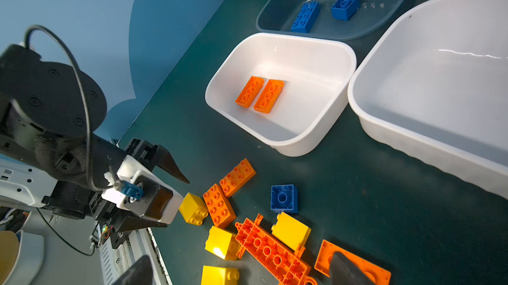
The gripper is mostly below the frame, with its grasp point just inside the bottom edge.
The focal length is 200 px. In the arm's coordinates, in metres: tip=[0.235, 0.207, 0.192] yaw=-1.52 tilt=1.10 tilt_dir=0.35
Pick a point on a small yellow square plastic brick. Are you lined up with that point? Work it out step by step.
Small yellow square plastic brick: at (193, 209)
Where the gripper would land, going straight down: (310, 273)
Offset right in the image ≈ -0.173 m
Offset up in the image ≈ 0.093 m
Image right, in the arm's axes = (cos(yaw), sin(yaw)) = (cos(-1.52), sin(-1.52)) = (0.051, -0.999)
Image up, in the arm's axes = (-sin(yaw), cos(yaw)) = (0.999, 0.051)
Move = offset right × image right + offset up × image up = -0.173 × (0.051, -0.999) + 0.093 × (0.999, 0.051) = (0.084, 0.178) m
New position = tip + move = (0.235, 0.207) + (0.084, 0.178) = (0.319, 0.385) m
Distance to move = √(0.084² + 0.178²) = 0.197 m
Lined up (within 0.02 m)? 0.197 ≥ 0.02, so no
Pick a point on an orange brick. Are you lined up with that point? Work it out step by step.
Orange brick: at (378, 274)
Where the gripper would land, going straight down: (310, 273)
Offset right in the image ≈ 0.064 m
Offset up in the image ≈ -0.003 m
Image right, in the arm's axes = (cos(yaw), sin(yaw)) = (cos(-1.52), sin(-1.52)) = (0.051, -0.999)
Image up, in the arm's axes = (-sin(yaw), cos(yaw)) = (0.999, 0.051)
Move = offset right × image right + offset up × image up = 0.064 × (0.051, -0.999) + (-0.003) × (0.999, 0.051) = (0.000, -0.064) m
New position = tip + move = (0.235, 0.207) + (0.000, -0.064) = (0.235, 0.143) m
Distance to move = √(0.000² + (-0.064)²) = 0.064 m
Lined up (within 0.02 m)? 0.064 ≥ 0.02, so no
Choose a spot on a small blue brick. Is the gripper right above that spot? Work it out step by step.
Small blue brick: at (283, 193)
Where the gripper would land, going straight down: (310, 273)
Offset right in the image ≈ -0.018 m
Offset up in the image ≈ 0.089 m
Image right, in the arm's axes = (cos(yaw), sin(yaw)) = (cos(-1.52), sin(-1.52)) = (0.051, -0.999)
Image up, in the arm's axes = (-sin(yaw), cos(yaw)) = (0.999, 0.051)
Move = offset right × image right + offset up × image up = -0.018 × (0.051, -0.999) + 0.089 × (0.999, 0.051) = (0.088, 0.023) m
New position = tip + move = (0.235, 0.207) + (0.088, 0.023) = (0.323, 0.230) m
Distance to move = √(0.088² + 0.023²) = 0.091 m
Lined up (within 0.02 m)? 0.091 ≥ 0.02, so no
